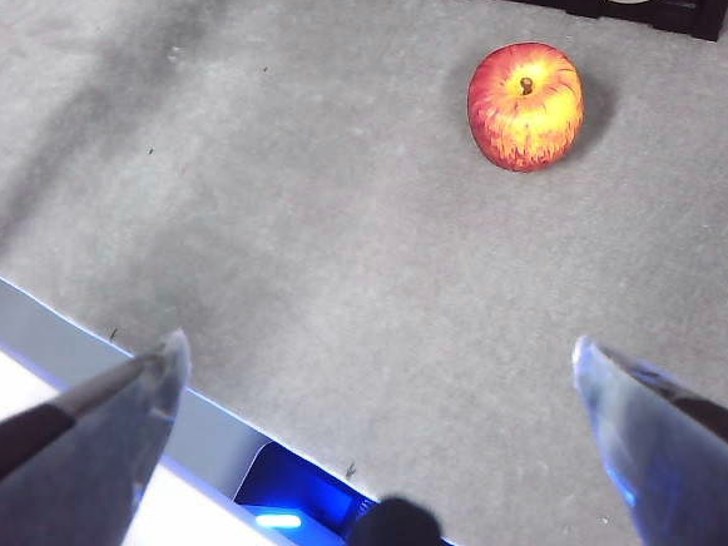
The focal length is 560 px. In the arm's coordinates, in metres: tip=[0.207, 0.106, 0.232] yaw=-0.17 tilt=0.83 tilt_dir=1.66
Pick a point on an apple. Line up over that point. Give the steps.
Apple: pixel (524, 92)
Going straight down, the gripper lands at: (483, 441)
Gap right in the image ≈ 0.042 m
Gap up in the image ≈ 0.191 m
Image right, in the arm's axes = (cos(yaw), sin(yaw)) = (cos(-0.17), sin(-0.17)) = (0.986, -0.169)
Image up, in the arm's axes = (-sin(yaw), cos(yaw)) = (0.169, 0.986)
Move = gap right * image right + gap up * image up = 0.042 * (0.986, -0.169) + 0.191 * (0.169, 0.986) = (0.074, 0.181) m
New position = tip + move = (0.207, 0.106) + (0.074, 0.181) = (0.281, 0.287) m
Length of the move = sqrt(0.074^2 + 0.181^2) = 0.196 m
Lined up to begin with (within 0.02 m)? 0.196 >= 0.02, so no
